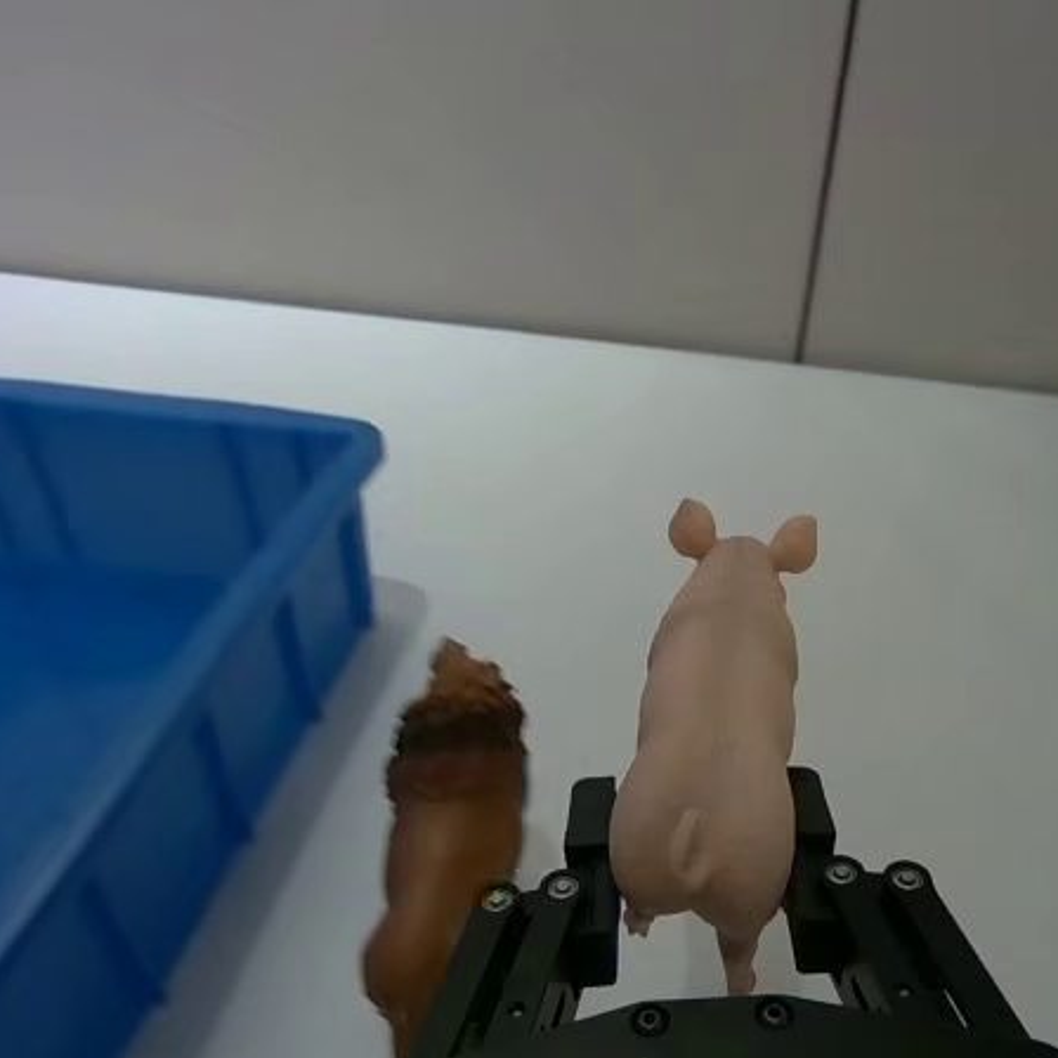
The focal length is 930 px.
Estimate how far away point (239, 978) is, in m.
0.229
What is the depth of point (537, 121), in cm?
48.8
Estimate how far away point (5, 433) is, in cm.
31.4
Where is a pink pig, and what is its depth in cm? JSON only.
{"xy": [702, 820], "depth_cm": 14.7}
